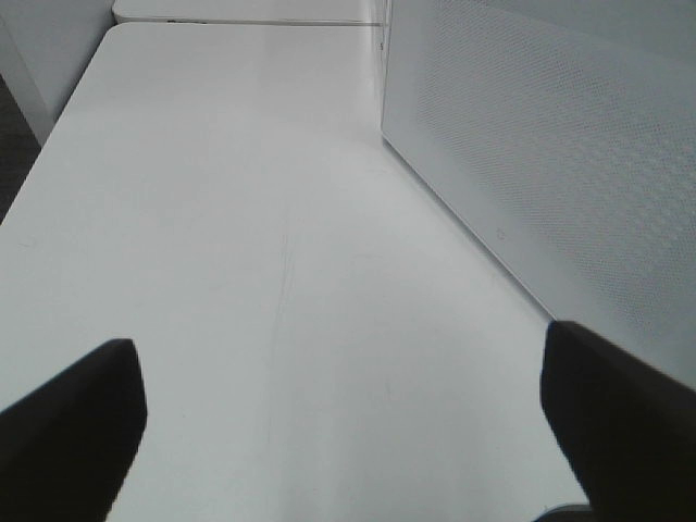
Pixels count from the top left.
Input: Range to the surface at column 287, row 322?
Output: 416 mm
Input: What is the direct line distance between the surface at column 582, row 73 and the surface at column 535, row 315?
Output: 193 mm
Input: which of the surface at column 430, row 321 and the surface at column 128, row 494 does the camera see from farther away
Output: the surface at column 430, row 321
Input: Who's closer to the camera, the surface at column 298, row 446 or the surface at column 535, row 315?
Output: the surface at column 298, row 446
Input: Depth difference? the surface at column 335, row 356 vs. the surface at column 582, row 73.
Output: 90 mm
